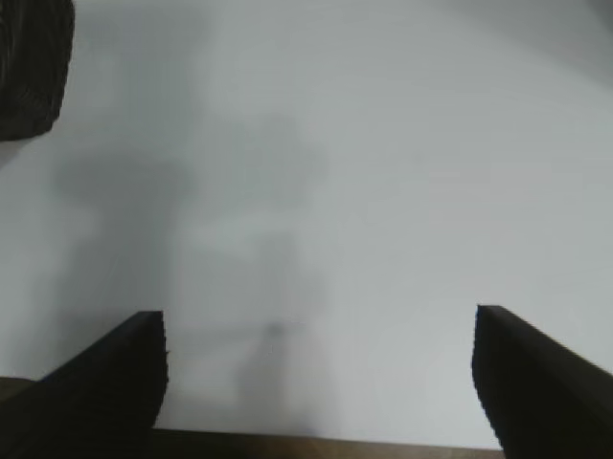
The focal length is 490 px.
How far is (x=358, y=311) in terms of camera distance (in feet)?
1.092

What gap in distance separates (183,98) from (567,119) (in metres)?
0.300

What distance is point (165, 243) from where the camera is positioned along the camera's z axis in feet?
1.134

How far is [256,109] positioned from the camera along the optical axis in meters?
0.379

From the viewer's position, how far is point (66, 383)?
8.5 centimetres

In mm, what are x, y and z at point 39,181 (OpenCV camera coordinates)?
(-196, -27, 361)

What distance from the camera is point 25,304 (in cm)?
32.9

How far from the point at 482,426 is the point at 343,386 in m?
0.090

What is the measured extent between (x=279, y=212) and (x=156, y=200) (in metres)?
0.089

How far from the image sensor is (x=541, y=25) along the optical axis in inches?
16.50

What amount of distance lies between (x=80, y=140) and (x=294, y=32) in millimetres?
188

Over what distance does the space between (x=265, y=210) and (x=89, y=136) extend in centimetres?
14.6

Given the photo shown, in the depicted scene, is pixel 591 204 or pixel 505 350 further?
pixel 591 204

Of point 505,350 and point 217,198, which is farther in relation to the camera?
point 217,198

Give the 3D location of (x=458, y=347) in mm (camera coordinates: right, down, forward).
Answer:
(98, 85, 327)

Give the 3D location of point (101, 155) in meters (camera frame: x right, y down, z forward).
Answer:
(-0.155, -0.047, 0.367)

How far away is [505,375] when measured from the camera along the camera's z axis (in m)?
0.105

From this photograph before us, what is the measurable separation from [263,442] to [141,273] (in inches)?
5.39

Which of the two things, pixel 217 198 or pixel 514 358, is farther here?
pixel 217 198

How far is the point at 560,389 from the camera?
8.4 centimetres

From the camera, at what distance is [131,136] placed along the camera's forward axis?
0.373 m
